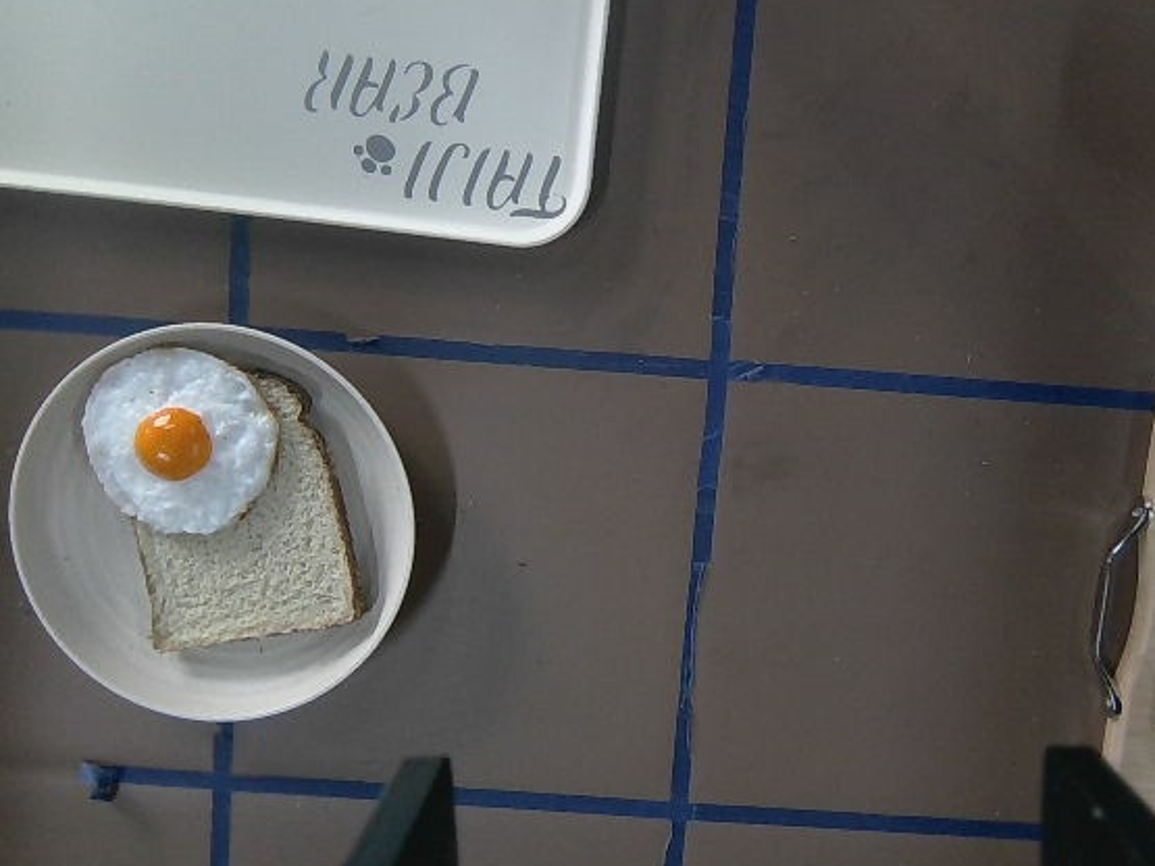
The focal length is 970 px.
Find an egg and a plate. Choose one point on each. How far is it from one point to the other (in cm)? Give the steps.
Egg: at (177, 423), depth ≈ 45.6 cm
Plate: at (75, 554), depth ≈ 48.7 cm
Offset in the image plane ≈ 9.5 cm
Depth offset = 48.7 - 45.6 = 3.1 cm
Distance = sqrt(offset in the image plane^2 + depth offset^2) = sqrt(9.5^2 + 3.1^2) = 10.0 cm
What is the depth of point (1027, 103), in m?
0.48
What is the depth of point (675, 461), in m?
0.50
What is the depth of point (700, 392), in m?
0.49
